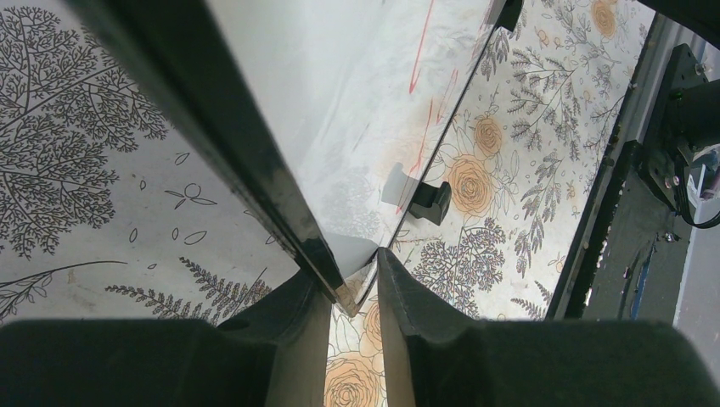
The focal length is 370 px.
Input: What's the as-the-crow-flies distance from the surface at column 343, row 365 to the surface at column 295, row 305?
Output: approx 0.114m
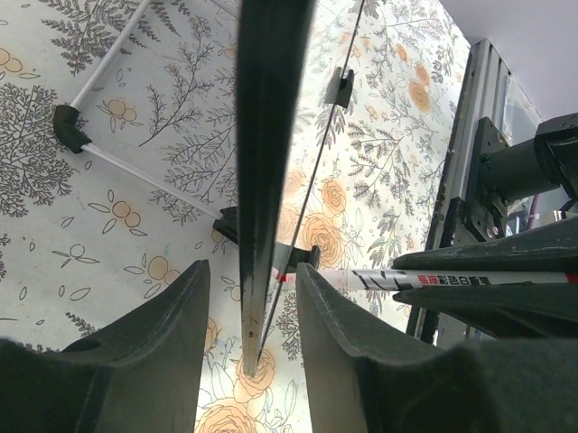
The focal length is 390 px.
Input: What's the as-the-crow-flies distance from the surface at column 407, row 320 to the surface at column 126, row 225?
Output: approx 0.238m
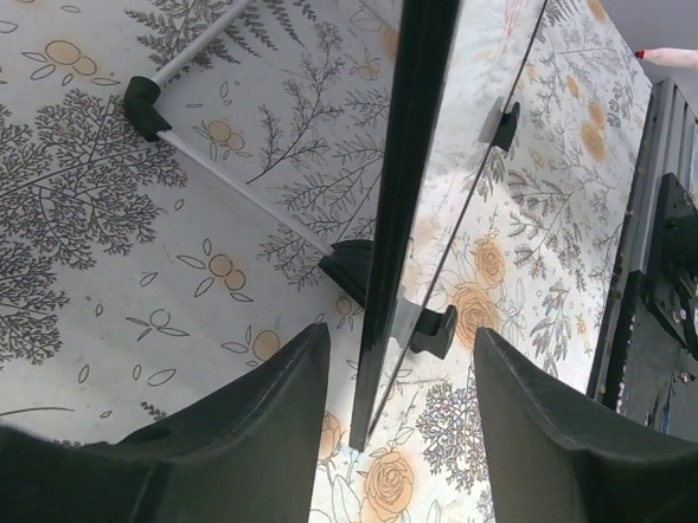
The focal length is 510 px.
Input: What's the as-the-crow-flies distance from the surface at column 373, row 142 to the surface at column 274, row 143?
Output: approx 0.062m
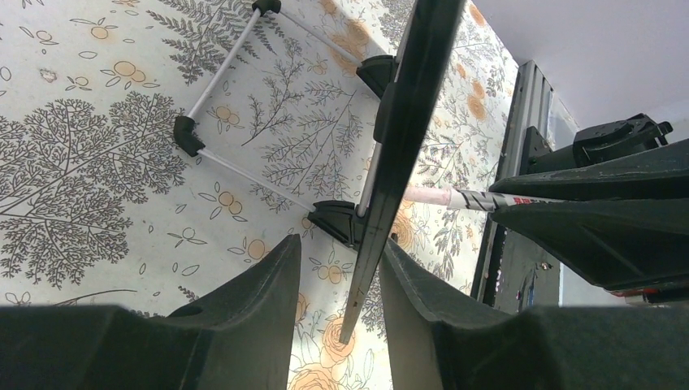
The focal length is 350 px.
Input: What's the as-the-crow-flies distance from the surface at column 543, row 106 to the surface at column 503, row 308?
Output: approx 0.430m
